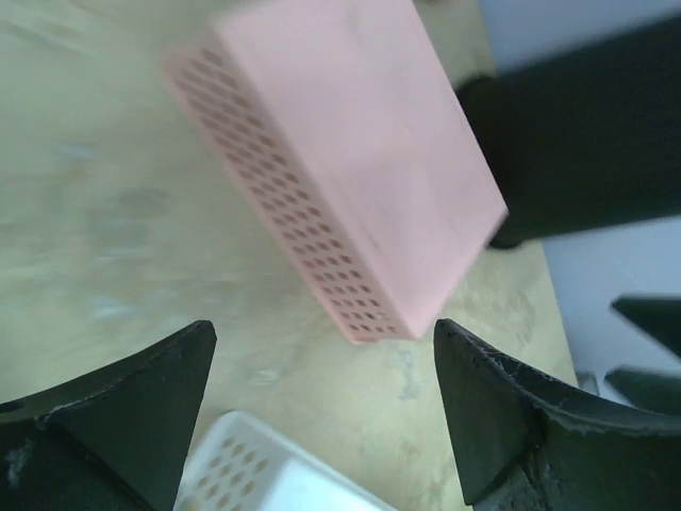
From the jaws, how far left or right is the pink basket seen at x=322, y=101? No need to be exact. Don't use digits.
six millimetres left
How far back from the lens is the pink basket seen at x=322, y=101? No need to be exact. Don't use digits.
two hundred eighty-three millimetres
